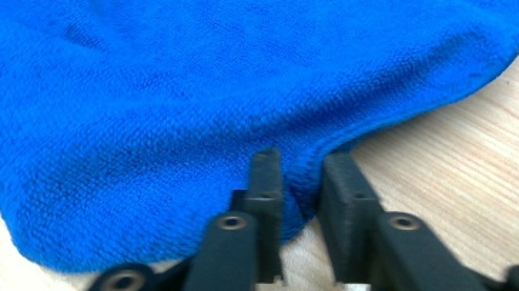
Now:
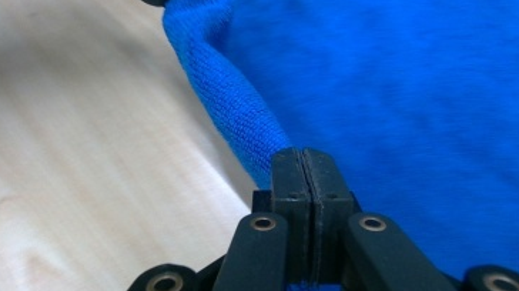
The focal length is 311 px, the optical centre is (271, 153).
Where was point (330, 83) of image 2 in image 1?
[144, 13]
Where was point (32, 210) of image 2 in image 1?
out of view
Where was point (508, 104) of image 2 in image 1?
[314, 13]
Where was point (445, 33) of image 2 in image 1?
out of view
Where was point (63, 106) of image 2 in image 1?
out of view
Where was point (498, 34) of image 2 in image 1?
out of view
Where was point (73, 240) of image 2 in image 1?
out of view
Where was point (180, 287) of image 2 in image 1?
on the gripper
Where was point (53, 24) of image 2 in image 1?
out of view
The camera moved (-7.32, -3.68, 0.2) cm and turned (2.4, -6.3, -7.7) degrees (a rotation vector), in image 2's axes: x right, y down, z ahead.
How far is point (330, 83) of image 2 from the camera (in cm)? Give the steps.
In image 1: (144, 13)
Lens distortion: small
Corrected for the turn = (144, 13) rotated by (-2.4, 6.3, 7.7) degrees = (202, 20)
Shift in x = 202 - 330 = -128 px
Pixels from centre = 202 - 271 = -69 px
Depth = (focal length × move right - pixels from centre × move ahead) / shift = (311 × (-7.32) - (-69) × 0.2) / (-128) = (-2276.52 - (-13.8)) / (-128) = -2262.72 / (-128) = 17.7 cm
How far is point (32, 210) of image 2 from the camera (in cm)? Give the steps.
In image 1: out of view, so can't triangulate
Depth ≈ 15.7 cm
